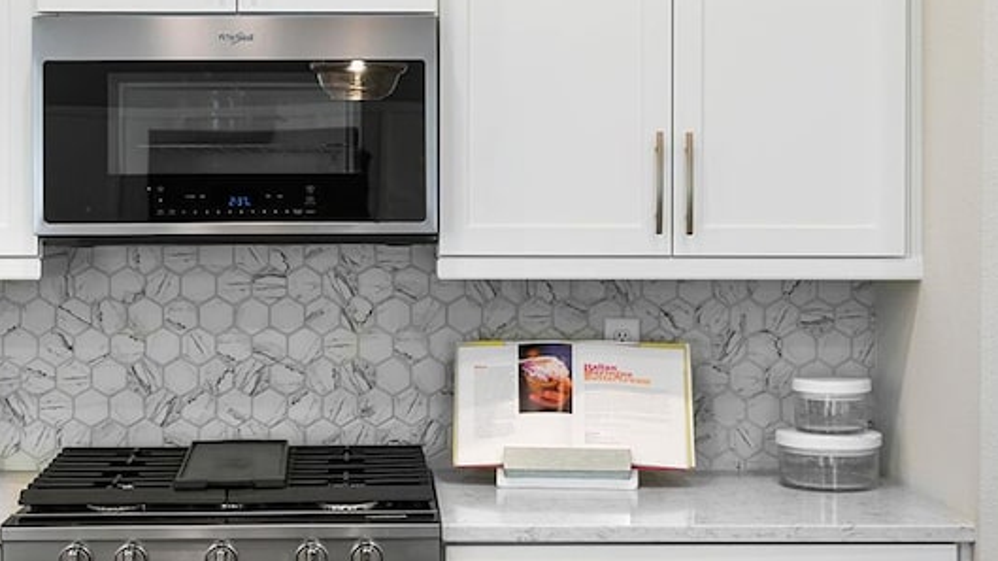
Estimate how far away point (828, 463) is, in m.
2.672
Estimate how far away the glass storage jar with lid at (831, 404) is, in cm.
273.8
